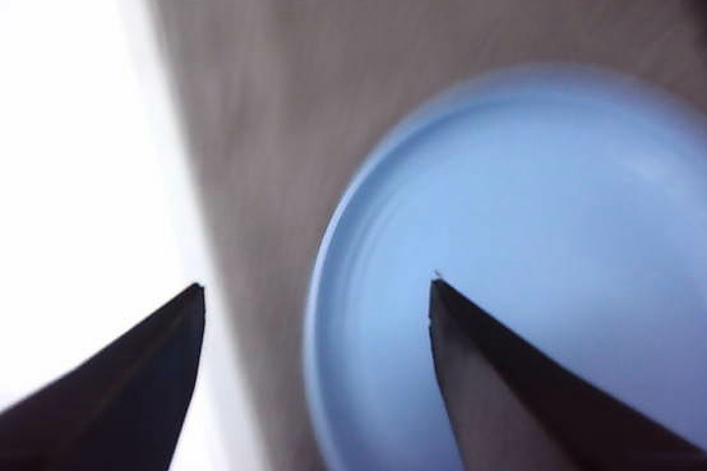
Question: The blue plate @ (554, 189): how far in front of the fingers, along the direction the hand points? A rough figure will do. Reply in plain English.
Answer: In the pointing direction, the distance still to close between the jaws and the blue plate @ (554, 189) is 12 centimeters.

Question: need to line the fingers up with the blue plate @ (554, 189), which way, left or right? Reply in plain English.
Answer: Measured against the claw, the blue plate @ (554, 189) lies right.

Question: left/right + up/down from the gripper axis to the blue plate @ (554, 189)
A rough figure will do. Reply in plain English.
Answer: The in-plane displacement from the gripper axis to the blue plate @ (554, 189) amounts to 10 centimeters to the right and 3 centimeters down.

